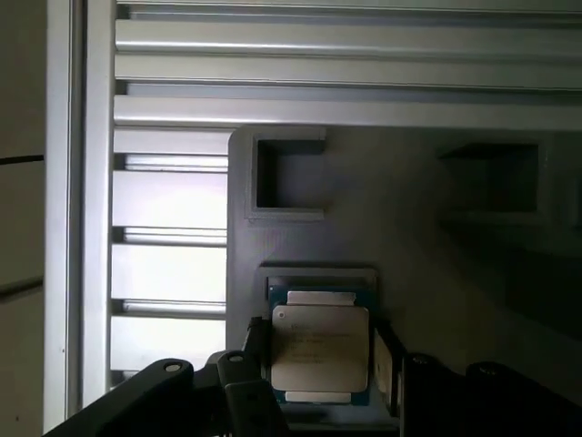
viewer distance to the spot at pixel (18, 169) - 40.1 inches
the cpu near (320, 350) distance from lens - 6.1 inches
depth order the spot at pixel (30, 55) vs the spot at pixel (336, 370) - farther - the spot at pixel (30, 55)
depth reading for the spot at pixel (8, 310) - 40.9 inches
